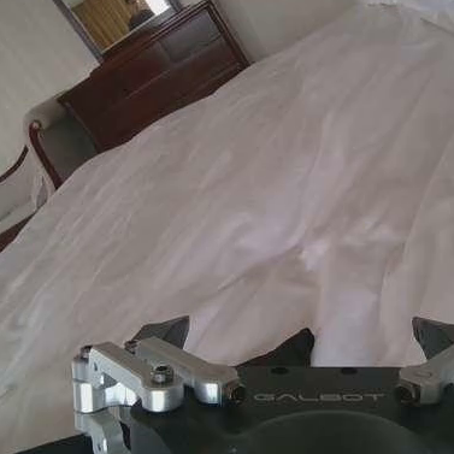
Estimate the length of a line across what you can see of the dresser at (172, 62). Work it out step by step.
True size: about 115.6 cm
Edge pixels: (74, 118), (229, 31)
Size in pixels = sqrt((229 - 74)^2 + (118 - 31)^2) = 178 px
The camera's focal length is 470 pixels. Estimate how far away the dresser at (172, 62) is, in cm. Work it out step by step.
Distance from the camera = focal length * true size / size in pixels = 470 * 115.6 / 178 = 305.2 cm
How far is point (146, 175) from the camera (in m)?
1.01
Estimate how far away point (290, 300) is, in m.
0.42
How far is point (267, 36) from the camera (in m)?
3.34
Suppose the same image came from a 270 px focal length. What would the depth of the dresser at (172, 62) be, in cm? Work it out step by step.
Distance from the camera = focal length * true size / size in pixels = 270 * 115.6 / 178 = 175.3 cm
